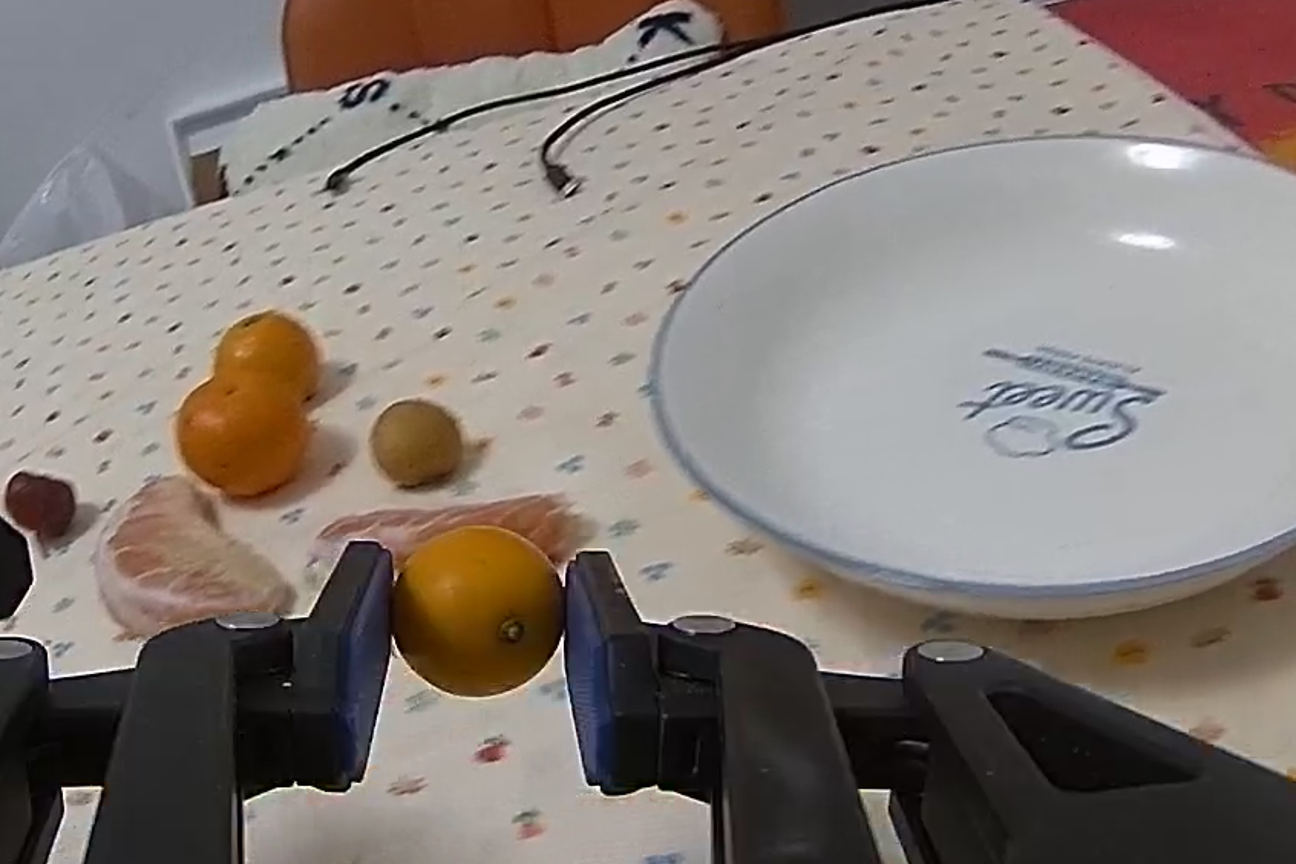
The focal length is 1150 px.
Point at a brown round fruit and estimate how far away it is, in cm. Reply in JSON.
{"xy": [415, 437], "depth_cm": 34.2}
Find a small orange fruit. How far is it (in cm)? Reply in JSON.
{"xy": [478, 612], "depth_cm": 12.7}
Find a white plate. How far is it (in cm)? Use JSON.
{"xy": [1050, 359], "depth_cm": 29.9}
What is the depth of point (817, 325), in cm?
33.2
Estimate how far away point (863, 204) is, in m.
0.35
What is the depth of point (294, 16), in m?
1.06
